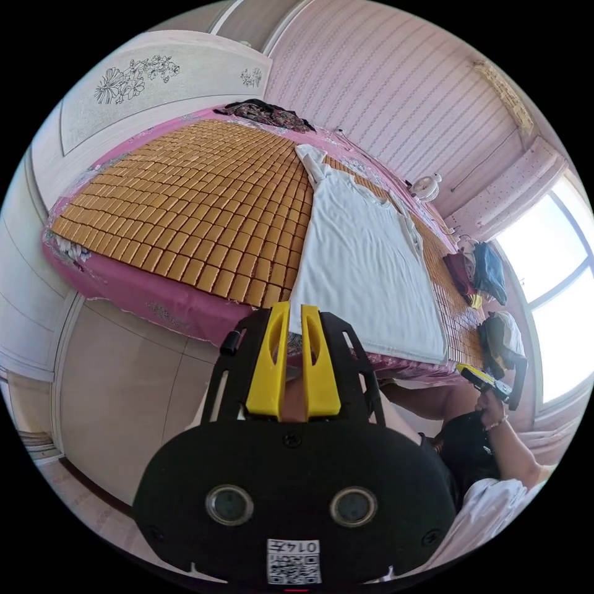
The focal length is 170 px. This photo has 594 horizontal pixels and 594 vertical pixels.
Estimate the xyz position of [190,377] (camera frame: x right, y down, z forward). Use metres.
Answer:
(-0.581, 0.403, 0.784)

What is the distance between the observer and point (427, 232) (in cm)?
109.0

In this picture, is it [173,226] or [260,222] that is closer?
[173,226]

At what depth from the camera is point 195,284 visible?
0.982 feet

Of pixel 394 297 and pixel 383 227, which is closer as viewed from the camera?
pixel 394 297

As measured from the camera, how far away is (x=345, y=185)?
2.402ft

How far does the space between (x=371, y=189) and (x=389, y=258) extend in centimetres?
69.1

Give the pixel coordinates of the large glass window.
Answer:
[560, 291]

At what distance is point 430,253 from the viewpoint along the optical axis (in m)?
0.918

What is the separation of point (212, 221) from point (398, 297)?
0.598 metres

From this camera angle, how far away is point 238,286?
0.330 m

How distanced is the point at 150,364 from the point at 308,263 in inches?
38.95

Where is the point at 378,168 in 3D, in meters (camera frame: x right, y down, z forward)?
(0.882, -1.468, 1.438)

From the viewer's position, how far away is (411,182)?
2.012 metres

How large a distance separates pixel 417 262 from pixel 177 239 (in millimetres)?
963

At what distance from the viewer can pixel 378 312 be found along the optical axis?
459mm

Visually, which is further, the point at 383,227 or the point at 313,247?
the point at 383,227

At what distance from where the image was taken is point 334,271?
0.440 meters
